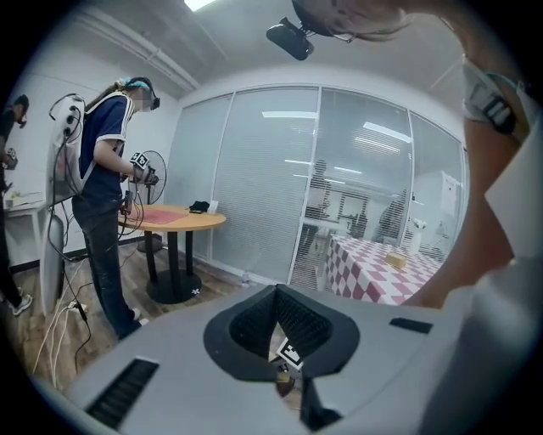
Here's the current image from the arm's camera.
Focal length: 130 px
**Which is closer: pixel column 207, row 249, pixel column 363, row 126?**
Pixel column 363, row 126.

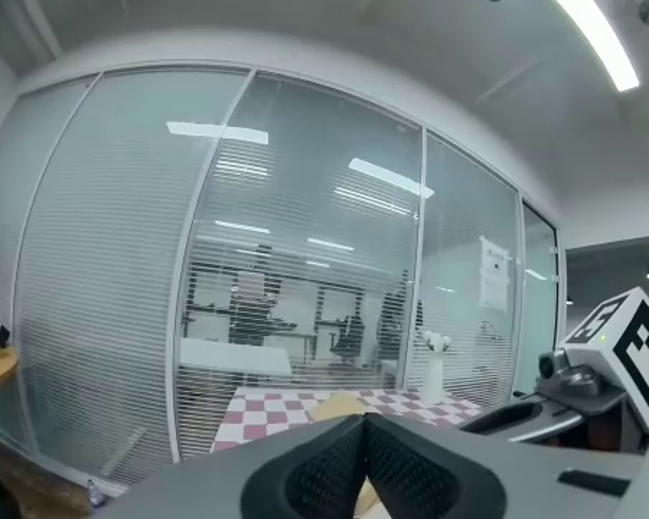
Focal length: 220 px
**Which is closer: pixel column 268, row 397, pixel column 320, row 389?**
Pixel column 268, row 397.

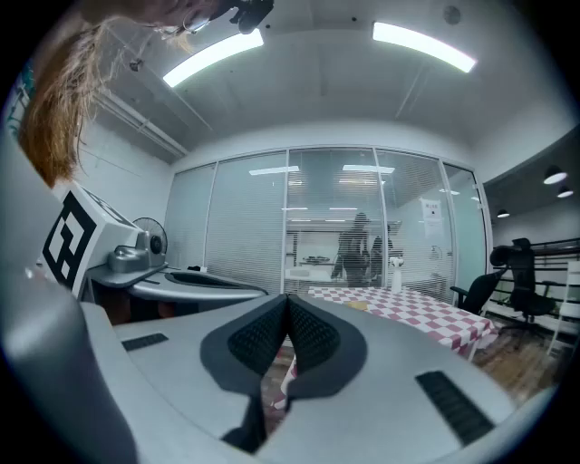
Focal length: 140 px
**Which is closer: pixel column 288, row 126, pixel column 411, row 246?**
Pixel column 411, row 246.

